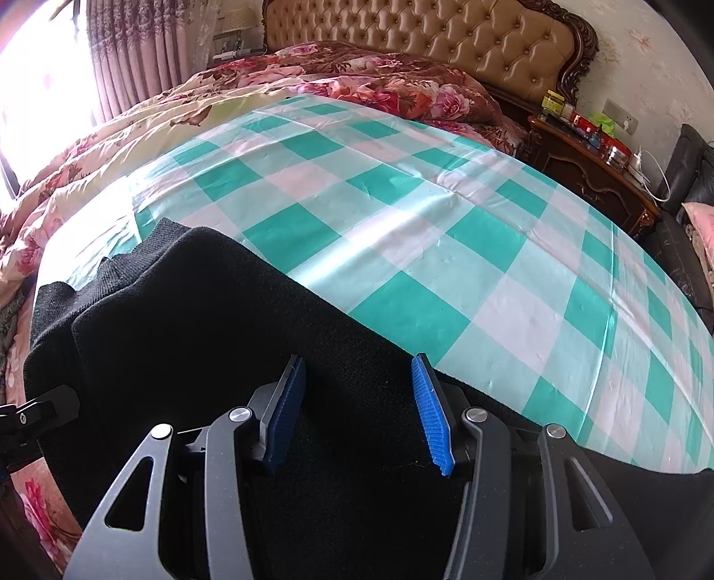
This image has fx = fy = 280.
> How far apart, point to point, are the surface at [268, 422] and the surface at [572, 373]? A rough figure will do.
17 cm.
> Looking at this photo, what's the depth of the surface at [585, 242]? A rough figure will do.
21 cm.
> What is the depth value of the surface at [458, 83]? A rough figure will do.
71 cm.
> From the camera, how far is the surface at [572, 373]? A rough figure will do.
13 cm.
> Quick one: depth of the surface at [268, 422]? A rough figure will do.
7 cm.
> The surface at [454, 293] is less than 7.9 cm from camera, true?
No.
